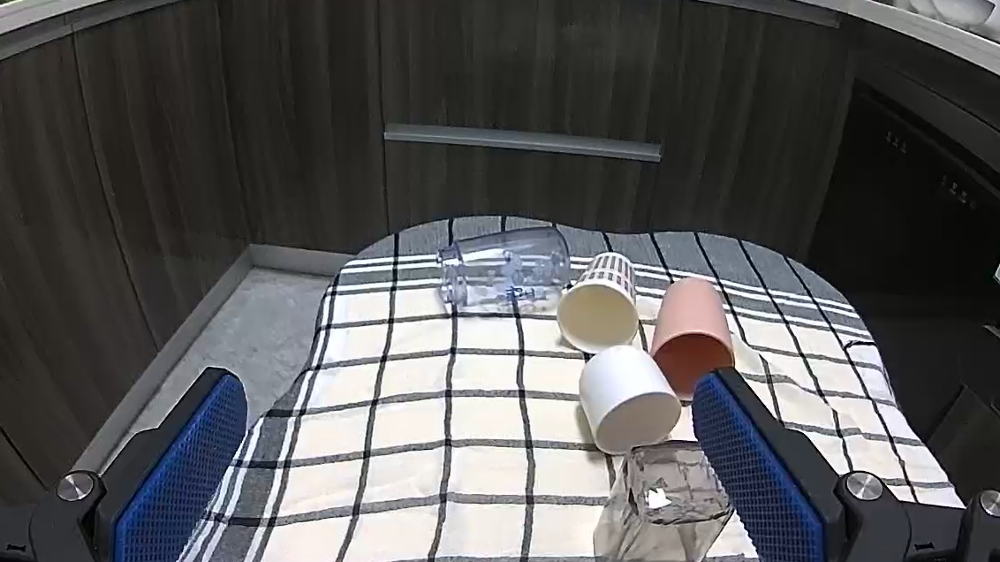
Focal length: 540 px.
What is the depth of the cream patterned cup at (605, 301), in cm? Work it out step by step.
Actual size ≈ 7.5 cm
Edge pixels: (557, 311), (638, 295)
Size in the image = √((638 − 557)² + (311 − 295)²) = 83 px
Depth = focal length × actual size ÷ size in the image = 540 × 7.5 ÷ 83 = 48.8 cm
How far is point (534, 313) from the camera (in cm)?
53.8
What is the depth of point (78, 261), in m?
0.742
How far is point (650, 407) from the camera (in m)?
0.360
